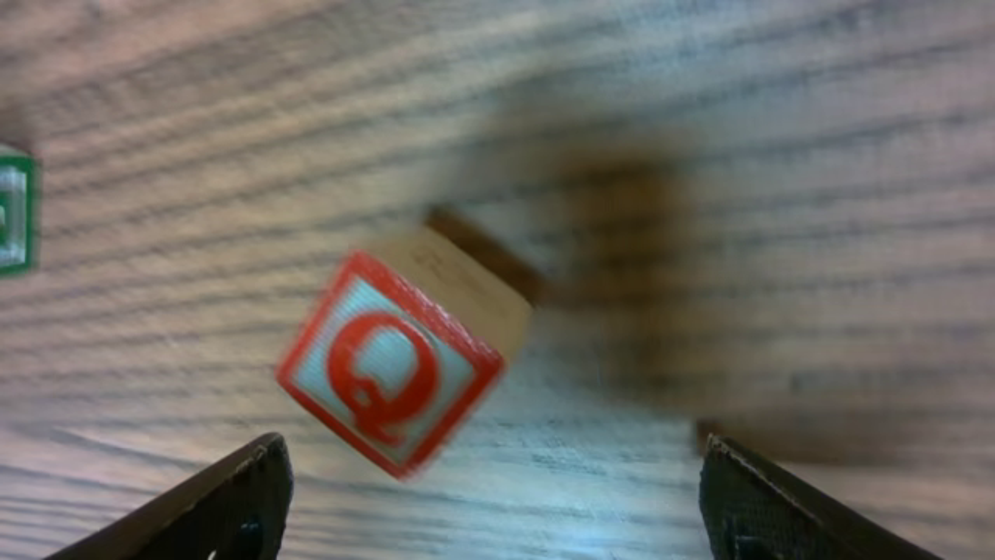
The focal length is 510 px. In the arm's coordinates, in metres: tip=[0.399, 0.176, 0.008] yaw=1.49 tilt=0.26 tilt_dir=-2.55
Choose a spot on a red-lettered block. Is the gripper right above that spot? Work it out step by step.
Red-lettered block: pixel (409, 343)
Going straight down, the gripper lands at: (504, 419)
Offset right in the picture: about -0.011 m
Offset up in the picture: about 0.027 m
Picture right, in the arm's axes = (cos(yaw), sin(yaw)) = (cos(1.49), sin(1.49)) = (0.081, 0.997)
Picture up, in the arm's axes = (-sin(yaw), cos(yaw)) = (-0.997, 0.081)
Move = offset right * picture right + offset up * picture up = -0.011 * (0.081, 0.997) + 0.027 * (-0.997, 0.081) = (-0.028, -0.009) m
Target = tip + move = (0.399, 0.176) + (-0.028, -0.009) = (0.371, 0.167) m
Length of the move = sqrt((-0.028)^2 + (-0.009)^2) = 0.029 m
Lined up (within 0.02 m)? 0.029 >= 0.02, so no
